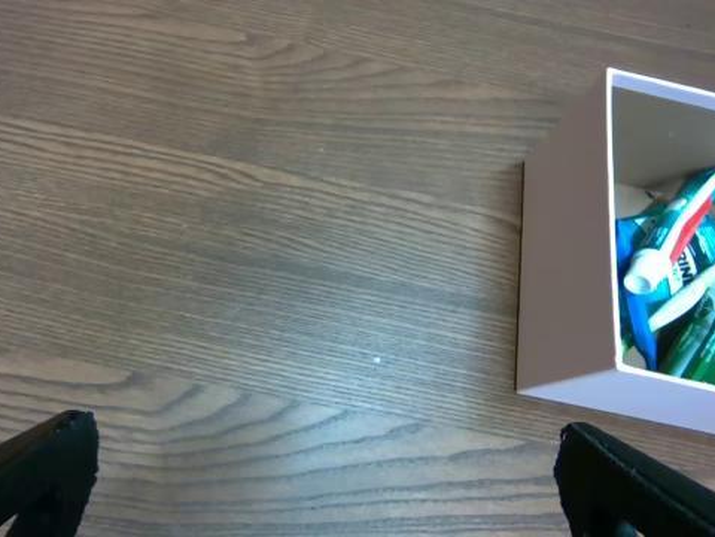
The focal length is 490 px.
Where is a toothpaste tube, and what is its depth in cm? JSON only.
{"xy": [666, 243], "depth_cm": 28.9}
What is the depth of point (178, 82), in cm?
37.3
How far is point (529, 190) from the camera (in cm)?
36.4
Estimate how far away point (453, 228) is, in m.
0.356
